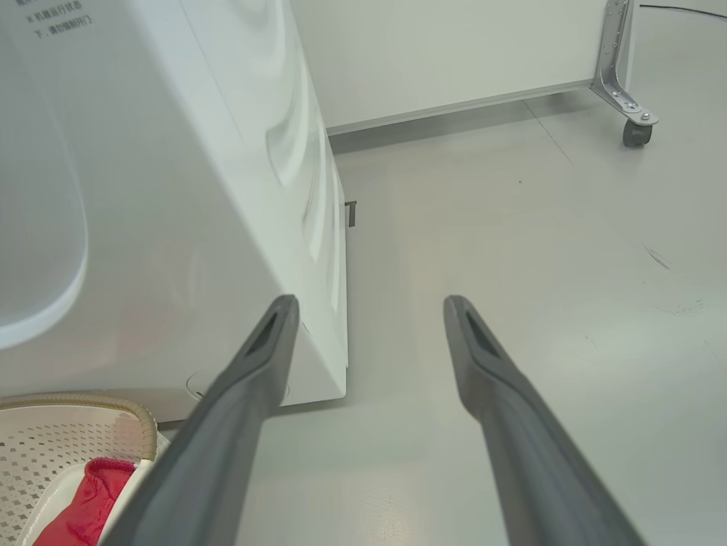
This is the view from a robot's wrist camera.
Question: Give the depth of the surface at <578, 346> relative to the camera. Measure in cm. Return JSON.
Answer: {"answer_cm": 43.3}

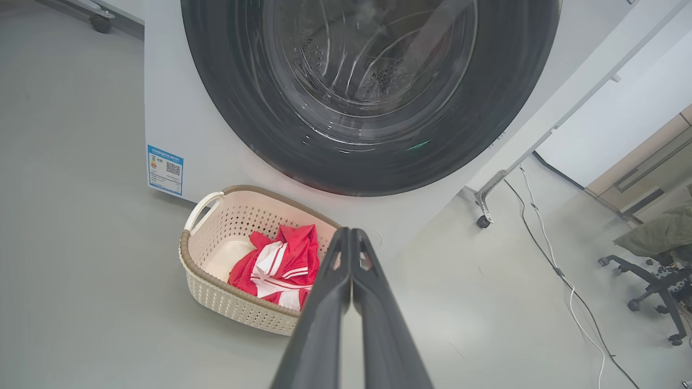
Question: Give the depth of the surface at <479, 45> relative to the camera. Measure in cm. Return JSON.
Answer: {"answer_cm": 33.8}

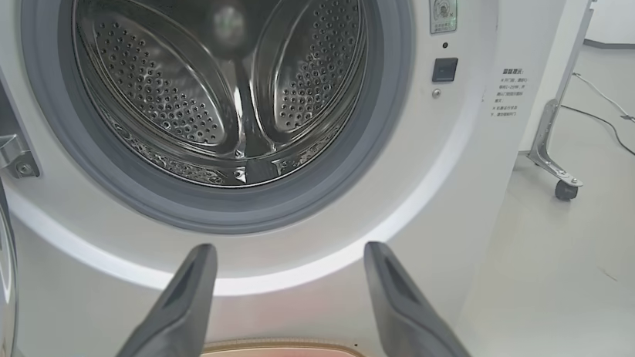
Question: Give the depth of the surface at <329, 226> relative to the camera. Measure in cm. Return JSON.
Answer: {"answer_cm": 40.7}

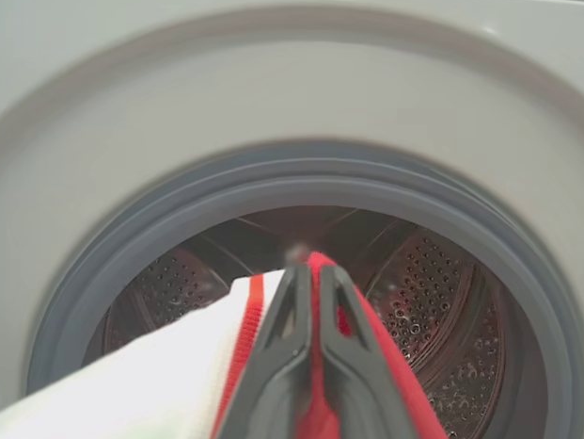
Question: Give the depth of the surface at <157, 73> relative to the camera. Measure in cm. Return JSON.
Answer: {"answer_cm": 20.3}

